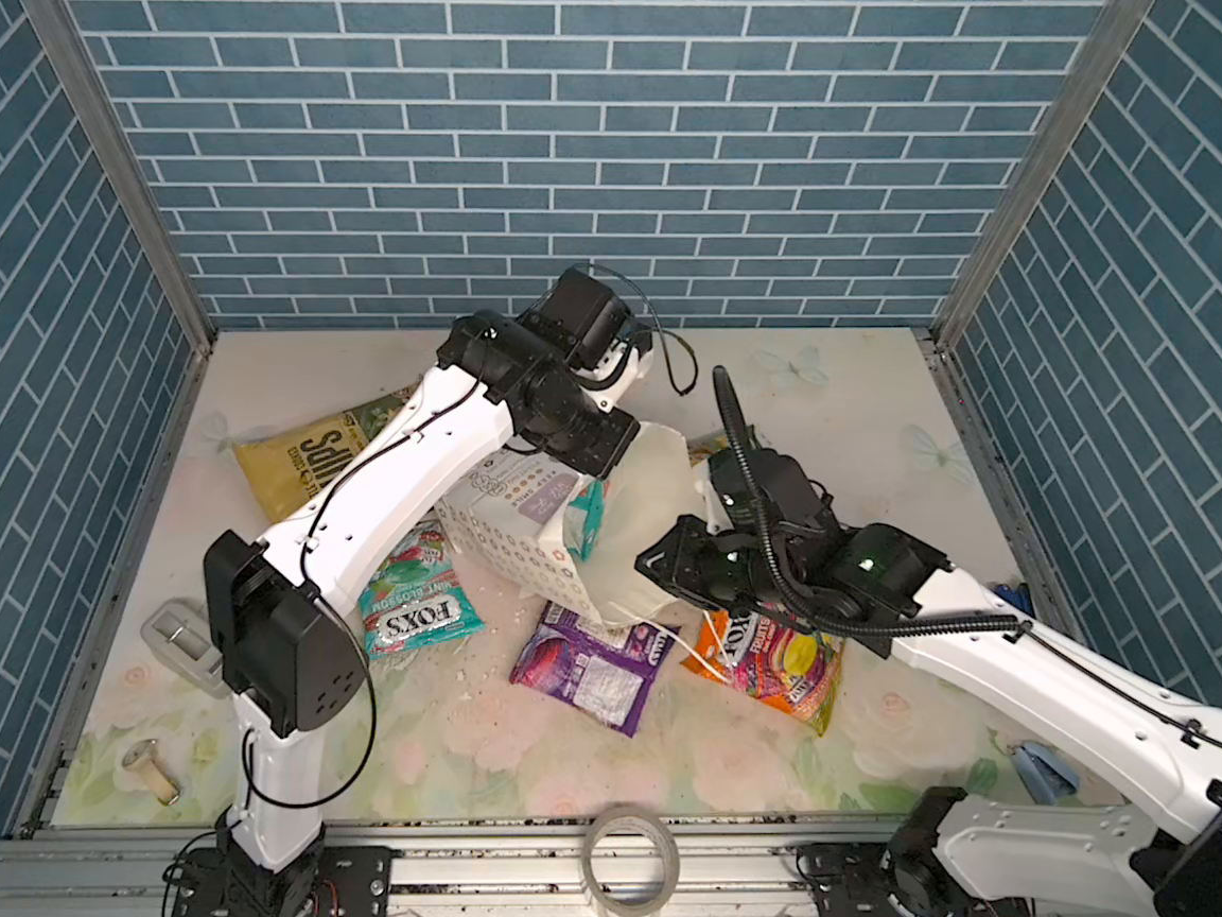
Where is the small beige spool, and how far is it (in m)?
(140, 756), 0.815 m
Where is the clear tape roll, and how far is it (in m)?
(622, 916), 0.720 m
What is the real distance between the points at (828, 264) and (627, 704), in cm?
71.5
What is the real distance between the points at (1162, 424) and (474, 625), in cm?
78.8
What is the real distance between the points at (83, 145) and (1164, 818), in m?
1.200
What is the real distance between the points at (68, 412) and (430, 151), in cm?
54.5
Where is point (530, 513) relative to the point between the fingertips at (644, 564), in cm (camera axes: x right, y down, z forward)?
-11.4, -4.6, 3.3
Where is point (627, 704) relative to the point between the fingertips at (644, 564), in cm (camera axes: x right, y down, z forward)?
-1.0, 16.5, 6.6
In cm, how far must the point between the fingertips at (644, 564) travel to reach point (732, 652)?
19.1
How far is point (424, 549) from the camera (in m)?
0.952
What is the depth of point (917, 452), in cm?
110.4
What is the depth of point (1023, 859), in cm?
56.5
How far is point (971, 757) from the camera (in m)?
0.840
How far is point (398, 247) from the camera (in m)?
1.150
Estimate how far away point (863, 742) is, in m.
0.849
